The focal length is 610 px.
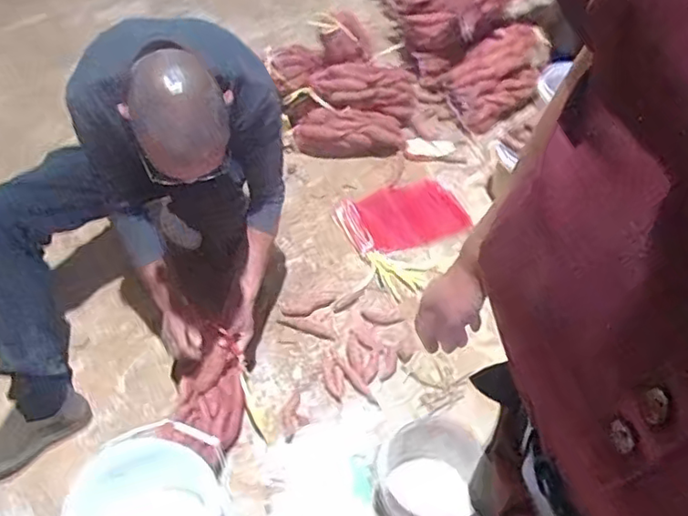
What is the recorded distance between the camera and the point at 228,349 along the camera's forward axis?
134.5 centimetres

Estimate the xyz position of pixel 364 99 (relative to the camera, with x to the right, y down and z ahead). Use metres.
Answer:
(0.063, -0.507, 1.976)

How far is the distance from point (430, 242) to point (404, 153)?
1.219 feet

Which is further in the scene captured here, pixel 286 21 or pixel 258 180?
pixel 286 21

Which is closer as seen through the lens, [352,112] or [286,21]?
[352,112]

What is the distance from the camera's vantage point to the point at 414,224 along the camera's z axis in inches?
69.88

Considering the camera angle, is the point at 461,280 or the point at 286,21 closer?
the point at 461,280

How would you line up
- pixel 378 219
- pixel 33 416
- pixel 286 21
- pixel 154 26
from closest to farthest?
pixel 154 26 → pixel 33 416 → pixel 378 219 → pixel 286 21

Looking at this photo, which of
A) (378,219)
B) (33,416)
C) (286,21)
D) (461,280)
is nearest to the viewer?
(461,280)

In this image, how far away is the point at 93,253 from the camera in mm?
1510

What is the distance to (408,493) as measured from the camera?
1.22 m

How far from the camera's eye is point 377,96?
6.550ft

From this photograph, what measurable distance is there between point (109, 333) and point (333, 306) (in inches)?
23.26

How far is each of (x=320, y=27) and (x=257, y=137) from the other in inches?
40.14

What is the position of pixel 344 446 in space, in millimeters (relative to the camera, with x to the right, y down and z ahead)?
(0, 420, 1353)

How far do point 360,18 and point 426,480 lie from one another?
1.76 metres

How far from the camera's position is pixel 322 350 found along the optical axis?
1.51m

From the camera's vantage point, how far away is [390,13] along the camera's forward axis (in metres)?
2.39

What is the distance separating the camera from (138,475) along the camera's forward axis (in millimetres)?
1173

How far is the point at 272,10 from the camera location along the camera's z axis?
2.63m

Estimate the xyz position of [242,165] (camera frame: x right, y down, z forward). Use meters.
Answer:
(-0.208, -0.190, 1.250)

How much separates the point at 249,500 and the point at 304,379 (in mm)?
324

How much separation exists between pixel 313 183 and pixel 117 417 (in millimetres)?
885
